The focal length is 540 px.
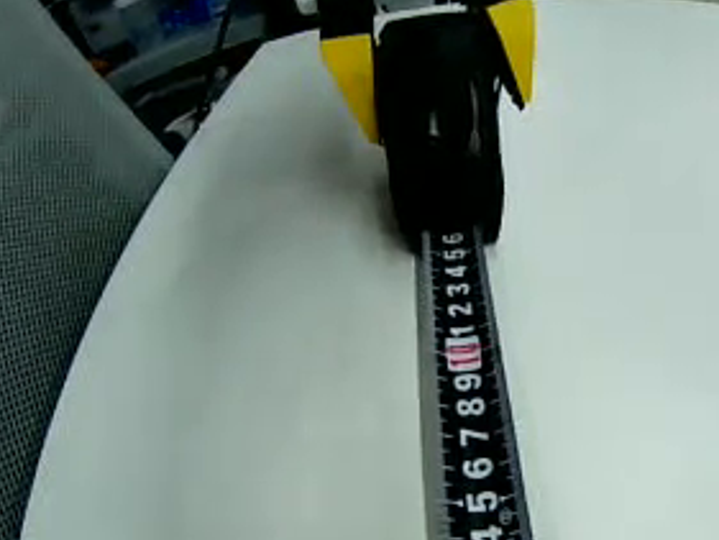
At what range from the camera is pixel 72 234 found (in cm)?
29.4

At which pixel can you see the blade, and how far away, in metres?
(472, 484), 0.127 metres

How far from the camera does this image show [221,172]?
338 millimetres

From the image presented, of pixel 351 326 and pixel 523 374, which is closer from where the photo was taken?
pixel 523 374

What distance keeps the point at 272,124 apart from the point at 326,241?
0.167 meters

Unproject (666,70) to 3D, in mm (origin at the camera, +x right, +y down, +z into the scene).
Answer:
(213, -161, 338)

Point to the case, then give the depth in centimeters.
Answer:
(438,103), 19.1 centimeters

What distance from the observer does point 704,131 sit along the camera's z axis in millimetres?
262

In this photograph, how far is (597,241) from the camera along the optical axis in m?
0.207

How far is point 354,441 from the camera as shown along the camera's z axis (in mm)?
164

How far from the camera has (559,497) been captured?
13.2 centimetres

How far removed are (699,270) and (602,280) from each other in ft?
0.136

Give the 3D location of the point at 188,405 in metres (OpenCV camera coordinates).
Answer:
(-0.067, 0.048, 0.196)

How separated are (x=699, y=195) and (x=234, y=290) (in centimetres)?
21.9

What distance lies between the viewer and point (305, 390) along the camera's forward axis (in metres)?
0.185

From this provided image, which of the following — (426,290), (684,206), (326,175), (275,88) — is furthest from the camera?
(275,88)

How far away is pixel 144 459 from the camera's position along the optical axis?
0.598ft

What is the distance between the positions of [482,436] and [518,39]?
0.519ft

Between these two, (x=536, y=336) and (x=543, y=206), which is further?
(x=543, y=206)
